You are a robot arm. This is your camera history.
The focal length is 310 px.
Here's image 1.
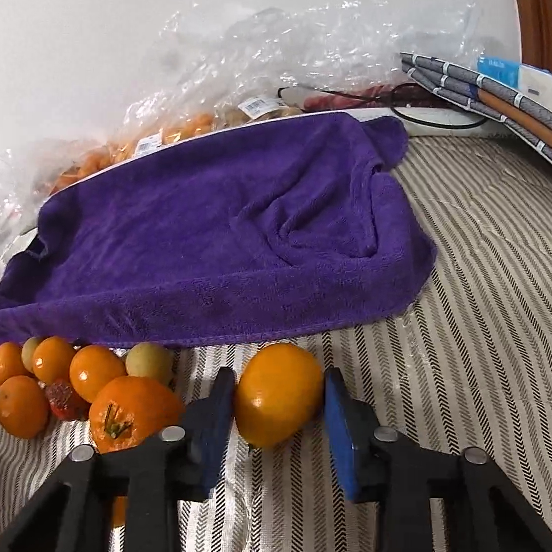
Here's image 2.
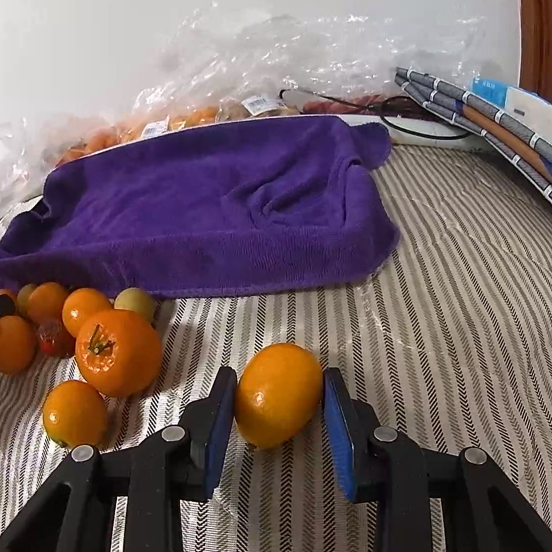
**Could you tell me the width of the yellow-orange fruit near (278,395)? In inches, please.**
Roughly 1.2 inches.

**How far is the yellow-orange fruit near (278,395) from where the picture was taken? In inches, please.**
It's roughly 3.9 inches from the lens.

